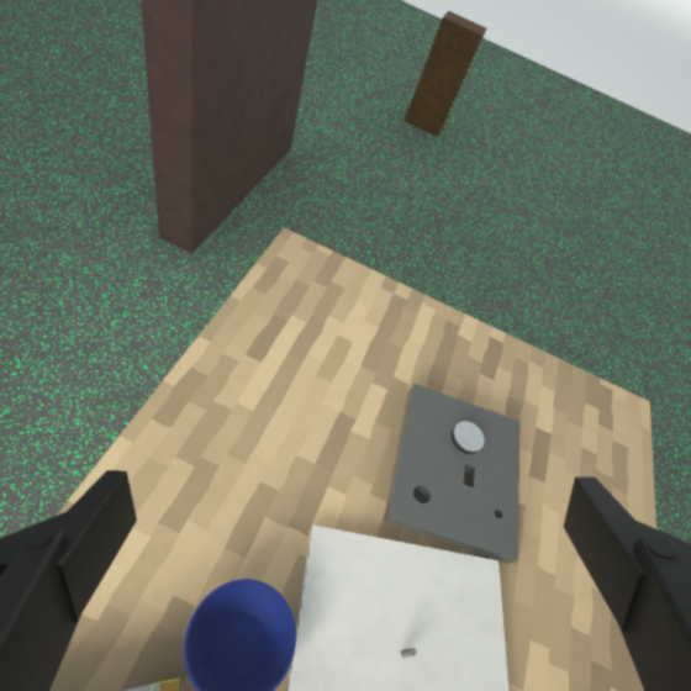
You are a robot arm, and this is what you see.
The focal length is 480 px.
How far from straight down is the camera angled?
~38 deg
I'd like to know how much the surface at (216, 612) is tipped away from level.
~59 deg
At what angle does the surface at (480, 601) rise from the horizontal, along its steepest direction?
~0 deg
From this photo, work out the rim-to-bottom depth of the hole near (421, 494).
~0.014 m
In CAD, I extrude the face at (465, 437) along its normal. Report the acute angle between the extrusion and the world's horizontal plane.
~90 deg
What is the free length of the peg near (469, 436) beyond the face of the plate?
~0.009 m
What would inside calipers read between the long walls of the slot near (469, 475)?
~0.013 m
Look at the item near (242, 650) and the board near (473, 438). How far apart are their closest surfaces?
~0.137 m
